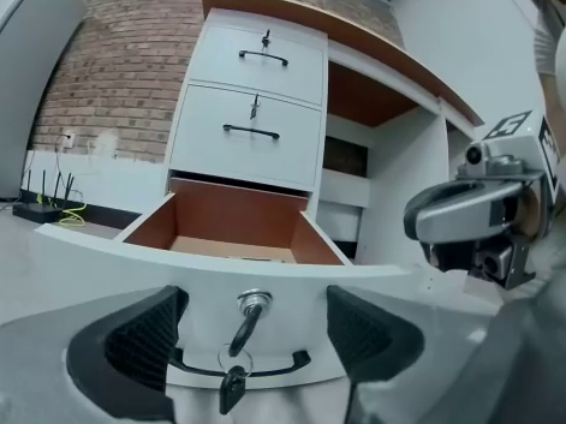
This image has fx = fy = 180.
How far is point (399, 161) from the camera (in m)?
0.679
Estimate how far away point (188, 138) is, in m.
0.341
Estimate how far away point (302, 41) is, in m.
0.378
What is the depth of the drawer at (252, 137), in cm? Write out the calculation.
Physical size ≈ 30.0 cm
Edge pixels: (178, 126), (319, 147)
Size in pixels = √((319 - 178)² + (147 - 126)²) = 143 px
Depth = focal length · physical size / size in pixels = 180 · 30.0 / 143 = 37.8 cm
